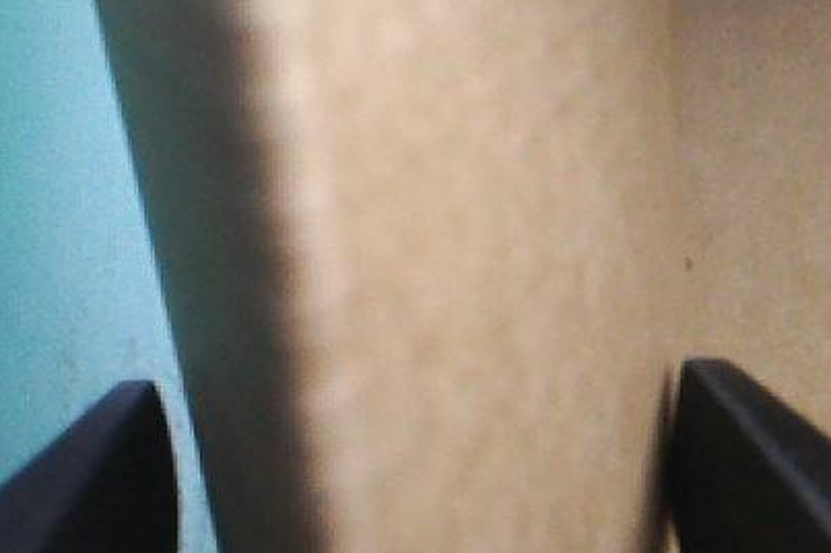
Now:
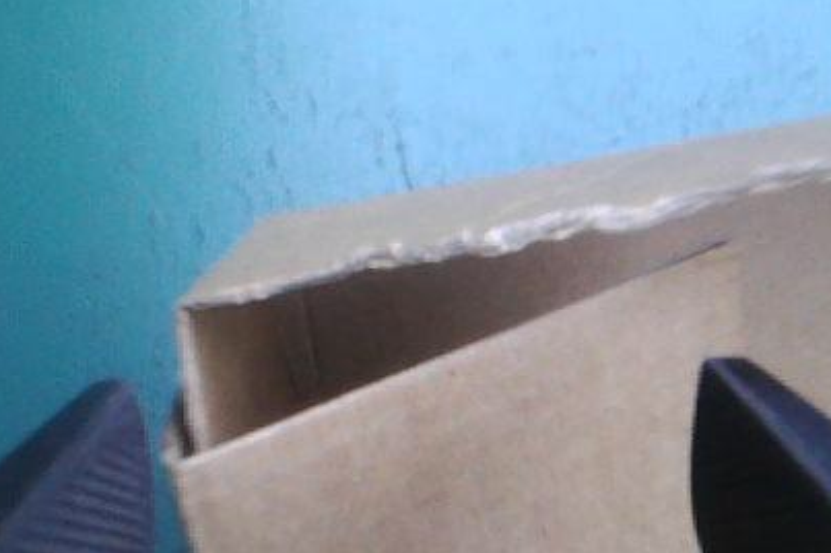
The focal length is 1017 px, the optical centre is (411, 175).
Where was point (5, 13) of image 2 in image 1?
out of view
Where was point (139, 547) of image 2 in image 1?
on the gripper
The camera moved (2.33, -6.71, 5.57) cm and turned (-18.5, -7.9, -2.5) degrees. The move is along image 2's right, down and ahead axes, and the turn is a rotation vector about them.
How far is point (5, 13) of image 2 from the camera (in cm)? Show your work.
Match in image 1: out of view, so can't triangulate
Depth ~ 38.7 cm
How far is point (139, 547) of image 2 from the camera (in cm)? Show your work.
Match in image 1: it moves with the camera, so can't triangulate
Depth ~ 11.2 cm
